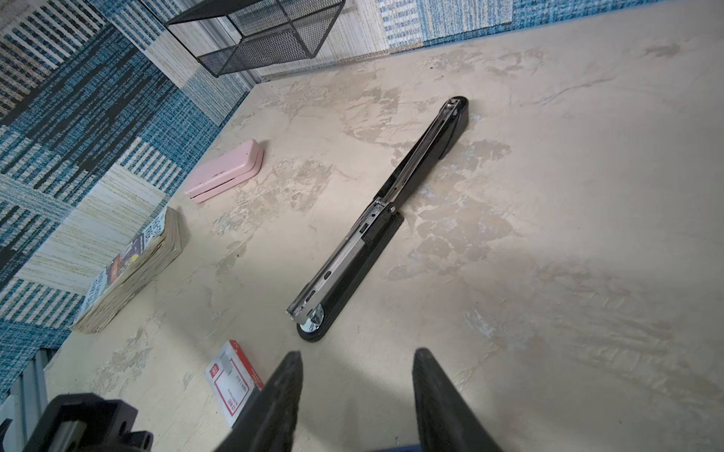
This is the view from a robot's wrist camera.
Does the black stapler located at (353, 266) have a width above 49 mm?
No

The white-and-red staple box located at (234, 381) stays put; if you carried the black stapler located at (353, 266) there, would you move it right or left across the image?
left

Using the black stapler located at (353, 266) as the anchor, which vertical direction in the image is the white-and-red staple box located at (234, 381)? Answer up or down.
down

